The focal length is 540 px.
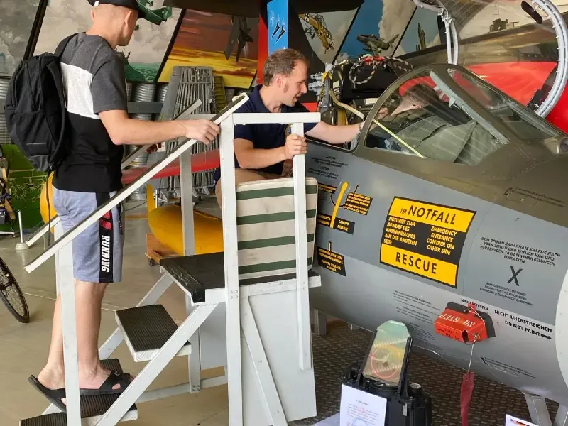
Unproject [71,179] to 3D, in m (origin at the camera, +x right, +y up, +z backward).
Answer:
(-0.93, 0.15, -2.39)

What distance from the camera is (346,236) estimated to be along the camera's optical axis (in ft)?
8.35

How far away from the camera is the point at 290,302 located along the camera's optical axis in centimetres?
257

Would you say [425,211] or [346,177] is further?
[346,177]

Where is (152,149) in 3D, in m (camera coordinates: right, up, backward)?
(-0.88, 0.42, -3.62)

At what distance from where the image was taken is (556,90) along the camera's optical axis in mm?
4367

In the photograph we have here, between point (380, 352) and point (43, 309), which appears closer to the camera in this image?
point (380, 352)

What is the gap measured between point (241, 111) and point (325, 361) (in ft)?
5.80

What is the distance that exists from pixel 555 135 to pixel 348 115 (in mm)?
1410

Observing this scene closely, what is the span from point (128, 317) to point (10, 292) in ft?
7.16

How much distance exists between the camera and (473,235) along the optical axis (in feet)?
6.72

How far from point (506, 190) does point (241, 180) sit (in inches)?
52.0

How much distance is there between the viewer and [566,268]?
1.78 meters

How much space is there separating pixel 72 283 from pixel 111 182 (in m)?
0.49

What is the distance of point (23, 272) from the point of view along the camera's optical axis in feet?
19.9

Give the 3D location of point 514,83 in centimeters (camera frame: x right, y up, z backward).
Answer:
(212, 119, -500)

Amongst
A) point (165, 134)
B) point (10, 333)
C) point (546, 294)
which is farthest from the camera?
point (10, 333)

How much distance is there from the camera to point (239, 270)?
2.44 meters

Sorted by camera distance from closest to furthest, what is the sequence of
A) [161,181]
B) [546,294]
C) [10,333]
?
[546,294], [10,333], [161,181]

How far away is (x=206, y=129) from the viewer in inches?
86.7

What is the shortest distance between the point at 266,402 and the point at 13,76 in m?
1.81

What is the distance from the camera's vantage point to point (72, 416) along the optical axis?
231cm

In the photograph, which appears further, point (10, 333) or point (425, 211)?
point (10, 333)
